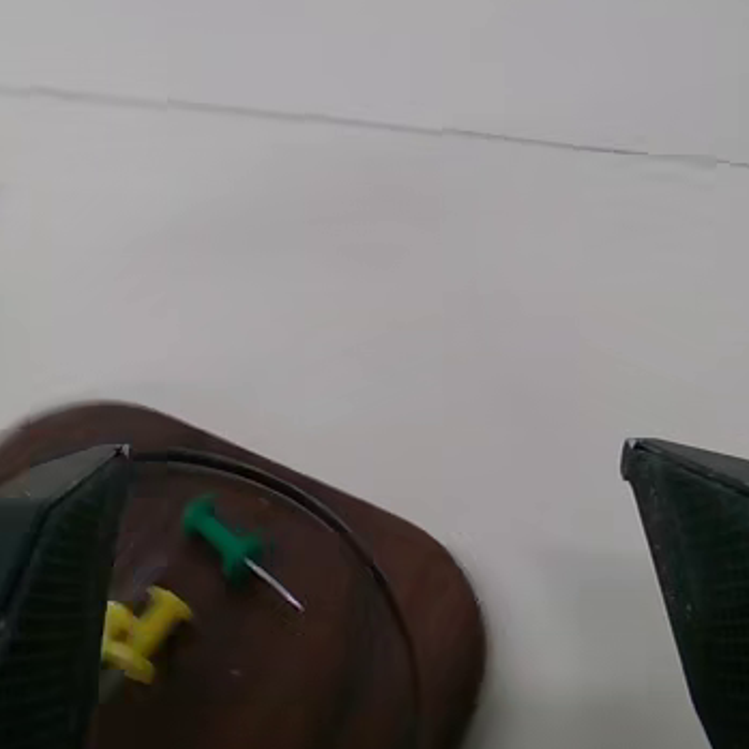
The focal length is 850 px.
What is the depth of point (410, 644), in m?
0.123
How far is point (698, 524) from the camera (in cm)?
8.7
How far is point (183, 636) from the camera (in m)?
0.124
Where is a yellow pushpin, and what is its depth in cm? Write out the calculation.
Location: (136, 636)
Edge pixels: (115, 667), (163, 588)
Apparent size = √((163 - 115)² + (667 - 588)²) = 92 px
True size ≈ 1.3 cm
Distance = focal length · true size / apparent size = 850 · 1.3 / 92 = 12.0 cm
